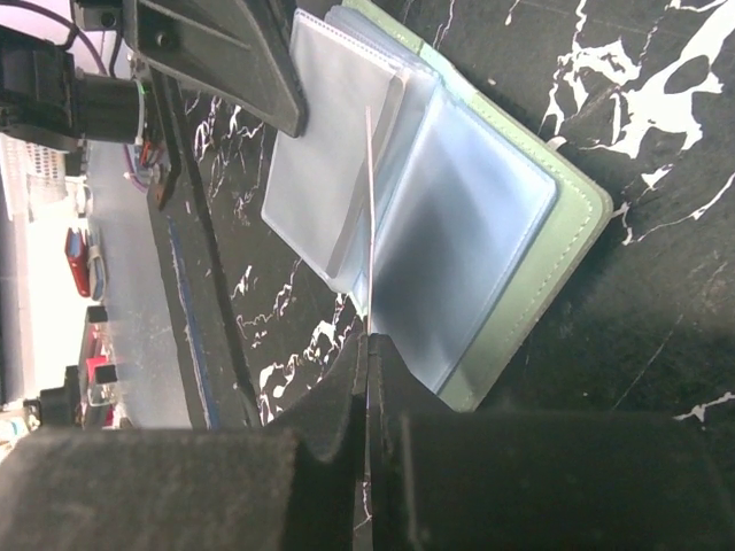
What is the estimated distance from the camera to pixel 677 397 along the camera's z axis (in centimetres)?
11.3

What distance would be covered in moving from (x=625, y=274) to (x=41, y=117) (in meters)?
0.476

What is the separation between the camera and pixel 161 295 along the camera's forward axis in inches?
20.12

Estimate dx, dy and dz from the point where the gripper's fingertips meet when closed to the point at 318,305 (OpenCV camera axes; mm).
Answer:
(-19, -4, 99)

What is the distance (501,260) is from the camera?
134 millimetres

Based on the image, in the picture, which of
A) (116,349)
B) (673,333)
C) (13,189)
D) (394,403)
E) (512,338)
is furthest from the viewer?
(13,189)

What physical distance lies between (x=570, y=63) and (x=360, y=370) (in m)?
0.098

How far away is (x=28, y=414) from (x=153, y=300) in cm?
67.6

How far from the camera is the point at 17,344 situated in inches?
81.99

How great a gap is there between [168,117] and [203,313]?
199 mm

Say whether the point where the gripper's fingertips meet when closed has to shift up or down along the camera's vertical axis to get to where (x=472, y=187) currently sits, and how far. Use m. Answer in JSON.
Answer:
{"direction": "up", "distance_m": 0.044}

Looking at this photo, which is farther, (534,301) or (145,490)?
(534,301)

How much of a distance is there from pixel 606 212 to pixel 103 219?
0.843m

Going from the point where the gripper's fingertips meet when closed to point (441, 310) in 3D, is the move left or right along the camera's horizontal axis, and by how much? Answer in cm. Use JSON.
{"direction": "right", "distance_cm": 2.9}

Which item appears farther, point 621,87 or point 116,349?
point 116,349

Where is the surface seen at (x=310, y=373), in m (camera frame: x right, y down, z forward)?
(-0.029, 0.051, 0.259)

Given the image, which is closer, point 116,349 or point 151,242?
point 151,242

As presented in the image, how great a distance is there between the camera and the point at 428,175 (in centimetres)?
16.1

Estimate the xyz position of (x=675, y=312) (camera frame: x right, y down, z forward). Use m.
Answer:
(0.071, 0.009, 0.113)

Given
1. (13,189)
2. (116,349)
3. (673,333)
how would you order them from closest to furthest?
(673,333) → (116,349) → (13,189)

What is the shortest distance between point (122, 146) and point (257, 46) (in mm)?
548

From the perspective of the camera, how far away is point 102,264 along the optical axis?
0.823 meters

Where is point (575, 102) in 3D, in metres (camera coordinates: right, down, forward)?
(0.055, -0.046, 0.131)

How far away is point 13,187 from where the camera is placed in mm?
928

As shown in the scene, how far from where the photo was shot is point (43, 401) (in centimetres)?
99.6

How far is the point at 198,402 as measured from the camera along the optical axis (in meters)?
0.416

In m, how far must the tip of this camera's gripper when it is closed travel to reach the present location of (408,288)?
0.032
